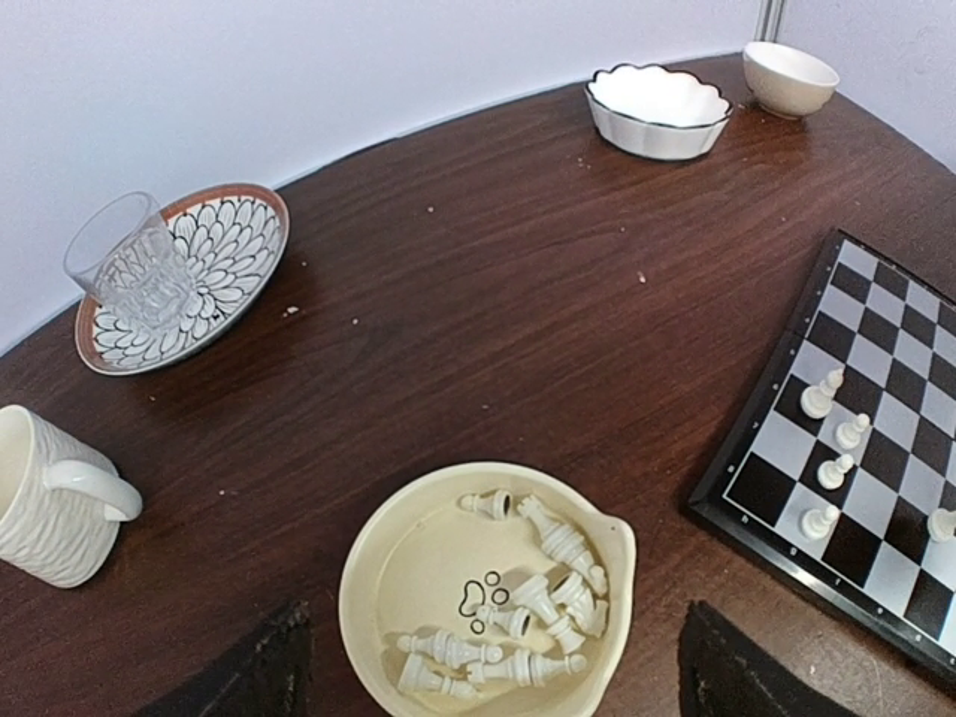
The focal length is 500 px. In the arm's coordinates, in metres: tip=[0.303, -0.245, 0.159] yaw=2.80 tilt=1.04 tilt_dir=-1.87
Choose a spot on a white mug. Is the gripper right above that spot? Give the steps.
White mug: pixel (64, 496)
Where the gripper would land: (516, 661)
Offset right in the picture ≈ -0.257 m
Offset up in the picture ≈ 0.053 m
Picture right, in the arm's axes = (cos(yaw), sin(yaw)) = (cos(2.80), sin(2.80)) = (-0.942, 0.335)
Picture up, in the arm's axes = (-sin(yaw), cos(yaw)) = (-0.335, -0.942)
Move = offset right × picture right + offset up × picture up = -0.257 × (-0.942, 0.335) + 0.053 × (-0.335, -0.942) = (0.224, -0.136) m
New position = tip + move = (0.303, -0.245) + (0.224, -0.136) = (0.527, -0.381) m
Length of the move = √(0.224² + (-0.136)²) = 0.262 m
Lined up (within 0.02 m)? 0.262 ≥ 0.02, so no
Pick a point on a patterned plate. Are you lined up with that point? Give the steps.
Patterned plate: pixel (230, 227)
Where the gripper would land: (516, 661)
Offset right in the picture ≈ -0.244 m
Offset up in the picture ≈ 0.322 m
Picture right, in the arm's axes = (cos(yaw), sin(yaw)) = (cos(2.80), sin(2.80)) = (-0.942, 0.335)
Picture up, in the arm's axes = (-sin(yaw), cos(yaw)) = (-0.335, -0.942)
Move = offset right × picture right + offset up × picture up = -0.244 × (-0.942, 0.335) + 0.322 × (-0.335, -0.942) = (0.122, -0.385) m
New position = tip + move = (0.303, -0.245) + (0.122, -0.385) = (0.425, -0.630) m
Length of the move = √(0.122² + (-0.385)²) = 0.404 m
Lined up (within 0.02 m)? 0.404 ≥ 0.02, so no
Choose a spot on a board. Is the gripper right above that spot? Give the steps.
Board: pixel (868, 317)
Where the gripper would land: (516, 661)
Offset right in the picture ≈ 0.254 m
Offset up in the picture ≈ 0.187 m
Picture right, in the arm's axes = (cos(yaw), sin(yaw)) = (cos(2.80), sin(2.80)) = (-0.942, 0.335)
Picture up, in the arm's axes = (-sin(yaw), cos(yaw)) = (-0.335, -0.942)
Move = offset right × picture right + offset up × picture up = 0.254 × (-0.942, 0.335) + 0.187 × (-0.335, -0.942) = (-0.302, -0.091) m
New position = tip + move = (0.303, -0.245) + (-0.302, -0.091) = (0.001, -0.336) m
Length of the move = √((-0.302)² + (-0.091)²) = 0.315 m
Lined up (within 0.02 m)? 0.315 ≥ 0.02, so no
